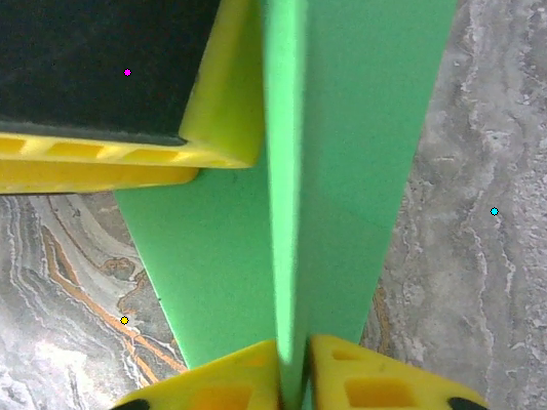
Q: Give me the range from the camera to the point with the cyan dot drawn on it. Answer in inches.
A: 4.5 in
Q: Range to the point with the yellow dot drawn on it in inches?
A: 4.8 in
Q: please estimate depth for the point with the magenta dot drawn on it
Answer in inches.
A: 2.1 in
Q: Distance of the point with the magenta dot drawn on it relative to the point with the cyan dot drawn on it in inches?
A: 4.2 in
